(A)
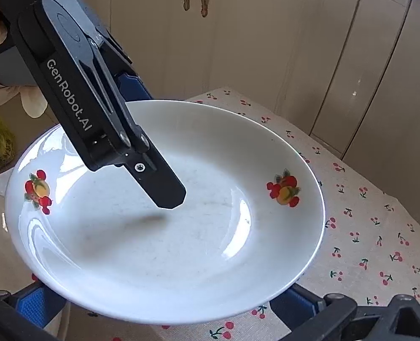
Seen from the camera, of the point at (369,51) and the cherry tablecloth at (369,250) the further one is the point at (369,51).
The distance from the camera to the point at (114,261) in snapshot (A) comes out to one hundred twenty-nine millimetres.
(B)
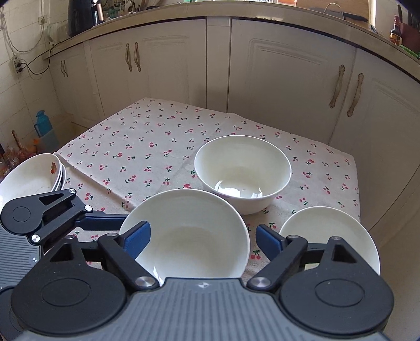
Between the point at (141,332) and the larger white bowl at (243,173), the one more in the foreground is the point at (141,332).
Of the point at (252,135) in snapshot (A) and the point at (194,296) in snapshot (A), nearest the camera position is the point at (194,296) in snapshot (A).
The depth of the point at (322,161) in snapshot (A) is three hundred fifty millimetres.
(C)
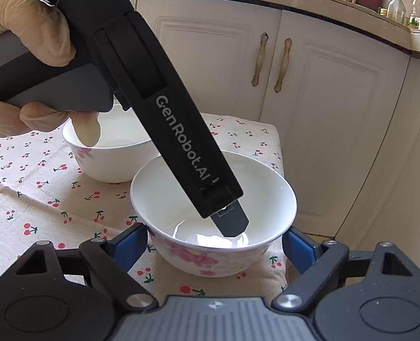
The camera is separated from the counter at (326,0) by four hundred nineteen millimetres.
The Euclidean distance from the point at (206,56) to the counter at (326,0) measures three hundred twenty-five millimetres.
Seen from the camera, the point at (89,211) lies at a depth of two hundred one millimetres.
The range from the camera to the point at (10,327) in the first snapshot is fifty-eight millimetres.
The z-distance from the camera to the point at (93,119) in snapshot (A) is one hundred eleven millimetres.
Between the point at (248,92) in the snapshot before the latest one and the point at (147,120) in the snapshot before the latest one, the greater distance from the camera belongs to the point at (248,92) in the snapshot before the latest one.
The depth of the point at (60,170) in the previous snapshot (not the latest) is two hundred twenty-six millimetres.
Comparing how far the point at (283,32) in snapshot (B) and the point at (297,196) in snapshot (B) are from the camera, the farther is the point at (283,32) in snapshot (B).
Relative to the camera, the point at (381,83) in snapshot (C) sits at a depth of five hundred twenty millimetres.
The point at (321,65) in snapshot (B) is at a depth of three hundred ninety-seven millimetres.
